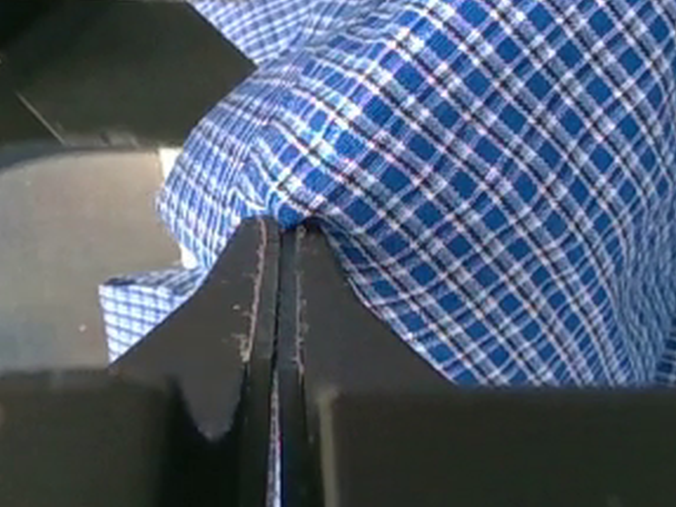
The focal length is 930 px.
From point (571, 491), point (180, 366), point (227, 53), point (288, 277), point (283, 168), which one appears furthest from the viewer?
point (227, 53)

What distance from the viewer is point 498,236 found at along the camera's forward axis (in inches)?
6.00

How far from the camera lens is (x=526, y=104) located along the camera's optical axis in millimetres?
149

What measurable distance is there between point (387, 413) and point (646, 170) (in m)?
0.140

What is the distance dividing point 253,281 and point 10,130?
16.3 cm

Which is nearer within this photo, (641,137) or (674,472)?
(674,472)

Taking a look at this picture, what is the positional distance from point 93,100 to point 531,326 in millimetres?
146

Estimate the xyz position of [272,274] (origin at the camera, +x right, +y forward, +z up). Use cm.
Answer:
(-0.9, 12.0, -0.2)

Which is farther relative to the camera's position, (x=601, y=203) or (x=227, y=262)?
(x=601, y=203)

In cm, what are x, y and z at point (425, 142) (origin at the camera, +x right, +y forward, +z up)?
(1.3, 14.2, 1.7)

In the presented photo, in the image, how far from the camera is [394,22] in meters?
0.147

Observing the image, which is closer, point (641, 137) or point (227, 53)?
point (641, 137)

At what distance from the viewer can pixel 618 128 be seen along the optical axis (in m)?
0.161

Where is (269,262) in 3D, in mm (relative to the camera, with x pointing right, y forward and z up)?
(-9, 124, -1)

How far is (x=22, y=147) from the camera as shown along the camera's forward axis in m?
0.254

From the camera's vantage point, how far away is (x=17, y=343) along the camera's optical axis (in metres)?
0.562

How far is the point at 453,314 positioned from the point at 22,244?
0.446 m

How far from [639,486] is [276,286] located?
0.086 m

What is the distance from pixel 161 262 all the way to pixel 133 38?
224 mm

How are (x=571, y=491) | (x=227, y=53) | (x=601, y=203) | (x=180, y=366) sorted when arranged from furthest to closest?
(x=227, y=53), (x=601, y=203), (x=180, y=366), (x=571, y=491)

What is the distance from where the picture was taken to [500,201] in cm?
15.1

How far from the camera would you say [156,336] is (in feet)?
0.316

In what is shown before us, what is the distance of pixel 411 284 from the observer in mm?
149
